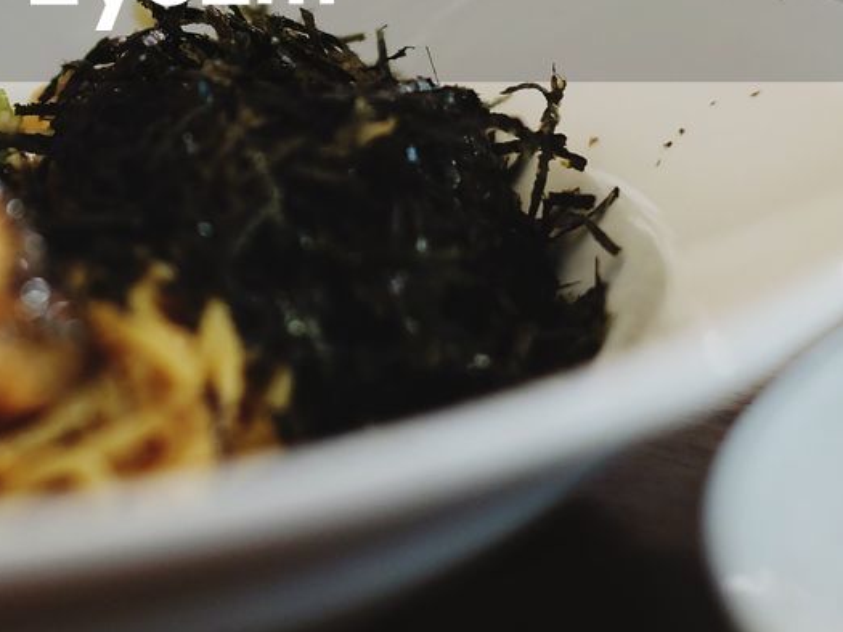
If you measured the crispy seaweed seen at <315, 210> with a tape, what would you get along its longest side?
Roughly 8.5 centimeters at its longest.

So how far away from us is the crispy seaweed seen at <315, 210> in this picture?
Roughly 38.2 centimeters.

